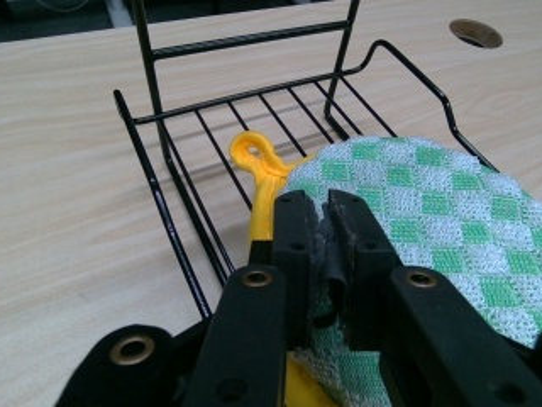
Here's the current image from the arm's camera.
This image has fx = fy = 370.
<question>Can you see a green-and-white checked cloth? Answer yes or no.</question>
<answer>yes</answer>
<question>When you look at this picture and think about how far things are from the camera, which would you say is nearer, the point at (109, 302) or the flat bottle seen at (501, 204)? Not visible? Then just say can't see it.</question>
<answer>can't see it</answer>
